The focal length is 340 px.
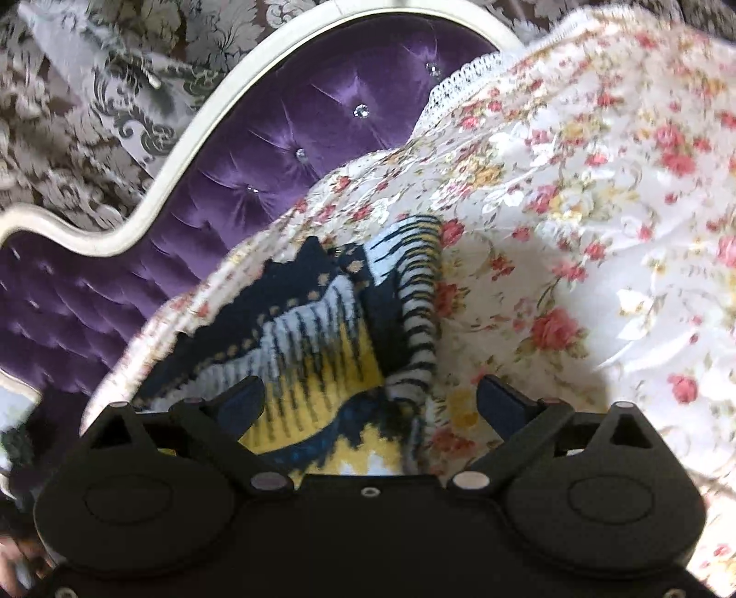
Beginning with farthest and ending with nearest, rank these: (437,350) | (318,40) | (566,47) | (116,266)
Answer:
(116,266), (318,40), (566,47), (437,350)

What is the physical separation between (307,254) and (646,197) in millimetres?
234

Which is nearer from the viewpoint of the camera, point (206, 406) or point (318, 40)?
point (206, 406)

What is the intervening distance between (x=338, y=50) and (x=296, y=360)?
341 millimetres

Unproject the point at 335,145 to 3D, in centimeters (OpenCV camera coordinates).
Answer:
(-4.4, -18.8, 38.1)

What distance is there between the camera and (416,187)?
10.67 inches

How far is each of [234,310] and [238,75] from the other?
302mm

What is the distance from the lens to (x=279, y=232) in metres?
0.397

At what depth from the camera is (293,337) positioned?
0.672 ft

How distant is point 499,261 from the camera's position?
17.5cm

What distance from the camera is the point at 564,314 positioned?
0.447 feet

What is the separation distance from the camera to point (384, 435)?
13.1 cm

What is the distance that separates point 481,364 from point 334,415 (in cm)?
7.4

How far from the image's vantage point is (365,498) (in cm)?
5.3

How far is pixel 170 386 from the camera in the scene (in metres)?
0.280

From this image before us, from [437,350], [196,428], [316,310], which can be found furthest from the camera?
[316,310]

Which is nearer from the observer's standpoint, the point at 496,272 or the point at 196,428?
the point at 196,428

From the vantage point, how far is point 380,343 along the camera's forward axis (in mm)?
165

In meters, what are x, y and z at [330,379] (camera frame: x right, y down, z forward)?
(-0.022, 0.040, 0.174)

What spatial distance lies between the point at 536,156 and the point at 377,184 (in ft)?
0.522

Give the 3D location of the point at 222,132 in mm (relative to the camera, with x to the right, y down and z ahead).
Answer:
(-195, -221, 378)

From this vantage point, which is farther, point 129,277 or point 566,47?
point 129,277

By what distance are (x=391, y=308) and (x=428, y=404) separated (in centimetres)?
5.1
